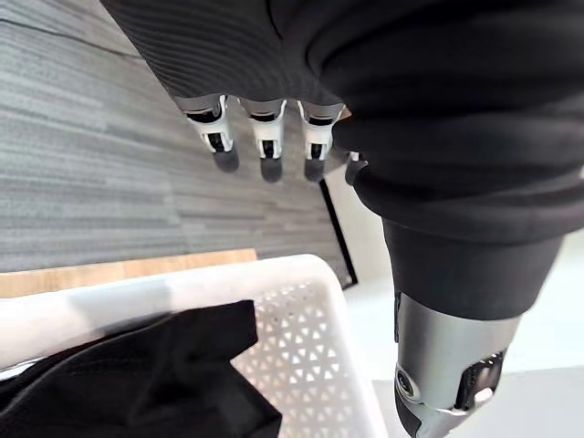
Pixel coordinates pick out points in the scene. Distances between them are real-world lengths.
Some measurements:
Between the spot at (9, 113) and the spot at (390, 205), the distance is 81 cm.
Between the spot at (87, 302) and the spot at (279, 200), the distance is 108 cm.
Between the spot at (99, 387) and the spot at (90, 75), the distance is 90 cm.
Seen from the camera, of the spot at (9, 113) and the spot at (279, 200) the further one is the spot at (279, 200).
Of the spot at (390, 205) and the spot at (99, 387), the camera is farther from the spot at (99, 387).
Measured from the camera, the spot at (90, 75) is 71 cm away.
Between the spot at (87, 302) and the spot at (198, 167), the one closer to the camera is the spot at (87, 302).
